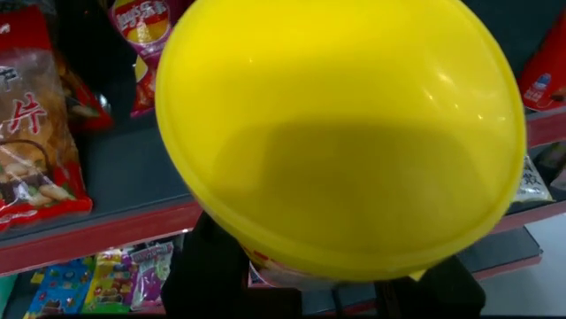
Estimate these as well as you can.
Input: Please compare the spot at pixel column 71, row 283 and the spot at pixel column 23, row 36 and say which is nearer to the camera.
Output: the spot at pixel column 23, row 36
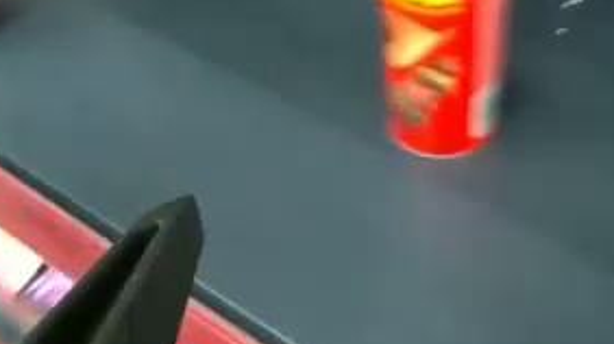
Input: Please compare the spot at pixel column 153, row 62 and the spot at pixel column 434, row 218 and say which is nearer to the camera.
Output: the spot at pixel column 434, row 218
